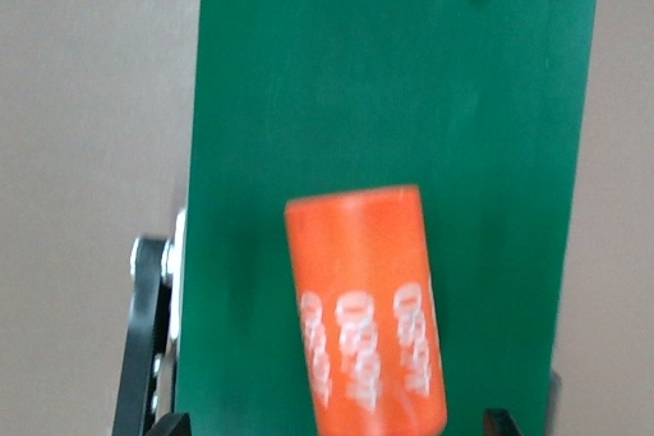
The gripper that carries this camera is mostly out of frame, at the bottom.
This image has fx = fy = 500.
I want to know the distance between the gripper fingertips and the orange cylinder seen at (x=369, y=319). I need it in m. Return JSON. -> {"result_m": 0.037}
